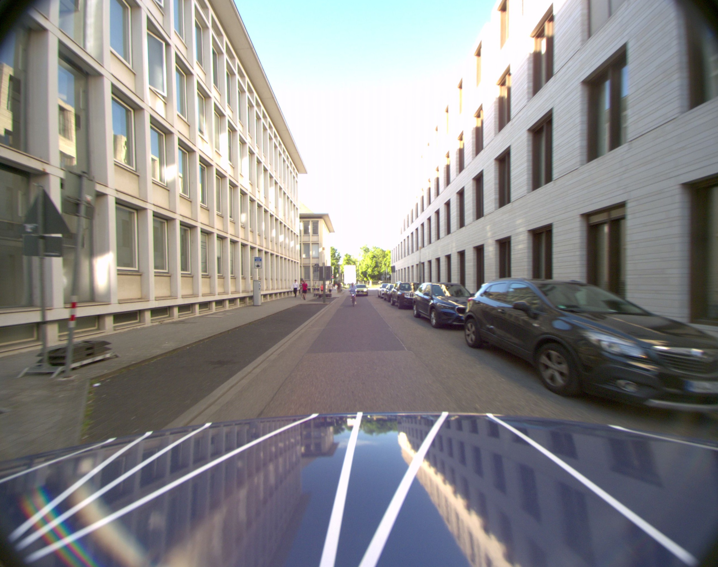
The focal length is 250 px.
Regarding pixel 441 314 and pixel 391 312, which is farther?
pixel 391 312

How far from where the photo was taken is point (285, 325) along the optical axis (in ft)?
33.9

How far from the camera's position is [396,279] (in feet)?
144

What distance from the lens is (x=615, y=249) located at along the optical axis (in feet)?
23.3

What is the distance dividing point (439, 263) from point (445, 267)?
233 centimetres

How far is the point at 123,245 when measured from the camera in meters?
7.82

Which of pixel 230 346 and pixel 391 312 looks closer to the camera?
pixel 230 346

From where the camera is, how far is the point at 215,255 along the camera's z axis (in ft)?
40.2

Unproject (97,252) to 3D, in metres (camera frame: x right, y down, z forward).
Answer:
(-7.14, -0.92, 6.85)

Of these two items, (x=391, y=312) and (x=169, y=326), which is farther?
(x=391, y=312)

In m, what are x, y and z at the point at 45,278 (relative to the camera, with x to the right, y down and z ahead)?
(-6.97, -0.17, 5.57)

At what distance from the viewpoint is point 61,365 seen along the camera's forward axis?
12.6ft

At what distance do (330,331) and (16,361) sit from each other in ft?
23.4

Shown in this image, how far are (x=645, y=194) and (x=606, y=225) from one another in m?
1.29

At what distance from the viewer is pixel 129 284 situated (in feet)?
25.7

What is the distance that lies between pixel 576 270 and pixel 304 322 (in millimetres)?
10127

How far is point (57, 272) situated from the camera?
5712mm

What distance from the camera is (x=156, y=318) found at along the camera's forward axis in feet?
29.3

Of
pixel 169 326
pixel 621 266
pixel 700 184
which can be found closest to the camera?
pixel 700 184

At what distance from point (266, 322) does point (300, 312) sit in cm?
370

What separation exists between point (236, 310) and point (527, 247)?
14610 mm

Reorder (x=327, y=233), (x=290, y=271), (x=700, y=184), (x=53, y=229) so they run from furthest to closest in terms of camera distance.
(x=327, y=233) → (x=290, y=271) → (x=700, y=184) → (x=53, y=229)

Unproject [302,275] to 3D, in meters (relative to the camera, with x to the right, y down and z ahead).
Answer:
(-8.64, -1.59, 37.44)
